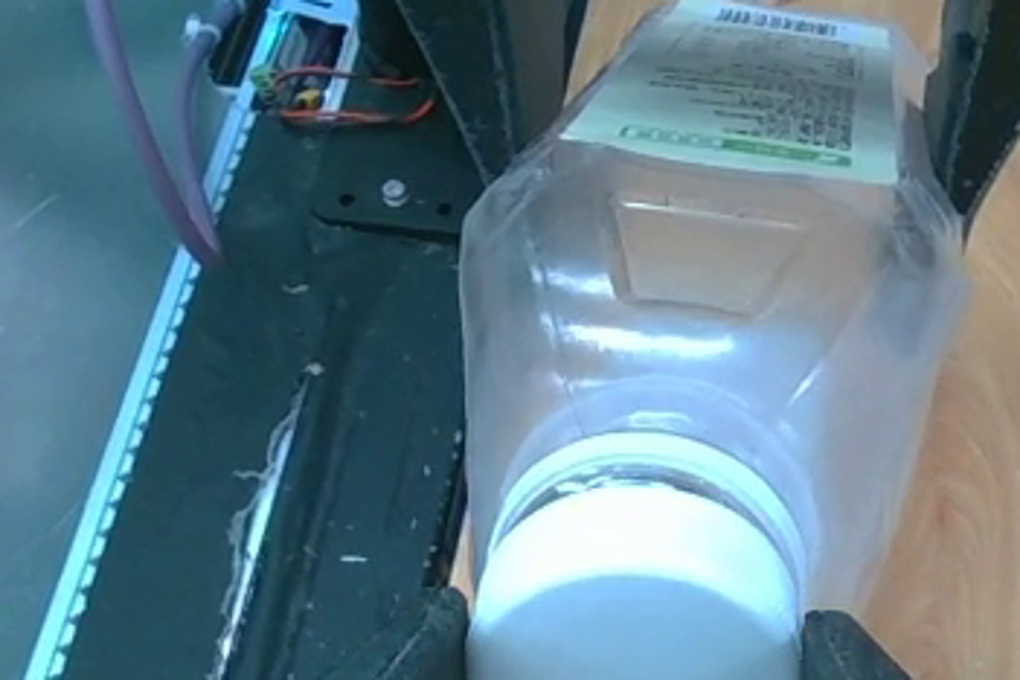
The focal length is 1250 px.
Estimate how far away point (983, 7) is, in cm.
19.4
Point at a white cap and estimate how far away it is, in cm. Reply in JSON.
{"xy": [634, 634], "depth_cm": 13.5}
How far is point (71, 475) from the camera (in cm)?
45.4
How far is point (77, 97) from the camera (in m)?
0.532
